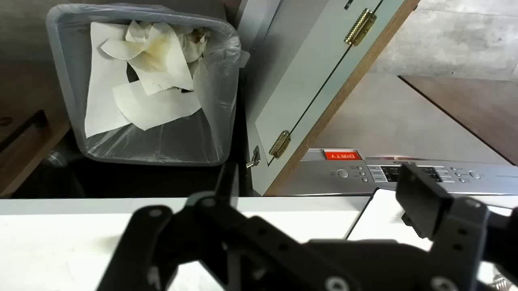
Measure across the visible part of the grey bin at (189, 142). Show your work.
Physical size ≈ 39.2 cm
Edge pixels: (61, 87), (237, 81)
Size in pixels = √((237 - 61)² + (87 - 81)²) = 176 px
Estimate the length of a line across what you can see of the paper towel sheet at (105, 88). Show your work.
Physical size ≈ 27.0 cm
Edge pixels: (104, 23), (107, 130)
Size in pixels = √((107 - 104)² + (130 - 23)²) = 107 px
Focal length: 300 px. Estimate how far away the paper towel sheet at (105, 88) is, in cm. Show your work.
Depth = focal length · physical size / size in pixels = 300 · 27.0 / 107 = 75.7 cm
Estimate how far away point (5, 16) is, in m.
1.024
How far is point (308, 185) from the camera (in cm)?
56.4
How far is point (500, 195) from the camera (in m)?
0.582
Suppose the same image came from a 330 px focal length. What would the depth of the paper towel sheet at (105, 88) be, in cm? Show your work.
Depth = focal length · physical size / size in pixels = 330 · 27.0 / 107 = 83.3 cm
